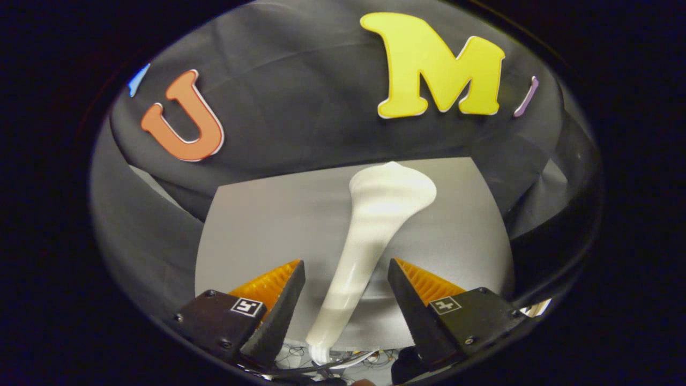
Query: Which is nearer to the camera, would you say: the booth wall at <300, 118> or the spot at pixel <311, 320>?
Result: spot at pixel <311, 320>
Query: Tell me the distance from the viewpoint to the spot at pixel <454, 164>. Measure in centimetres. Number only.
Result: 21.5
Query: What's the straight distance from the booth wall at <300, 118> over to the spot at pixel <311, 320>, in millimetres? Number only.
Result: 383
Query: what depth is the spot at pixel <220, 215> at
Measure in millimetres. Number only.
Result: 206
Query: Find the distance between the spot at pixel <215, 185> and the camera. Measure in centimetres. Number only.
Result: 42.9
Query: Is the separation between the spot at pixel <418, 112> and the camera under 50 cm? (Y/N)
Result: Y
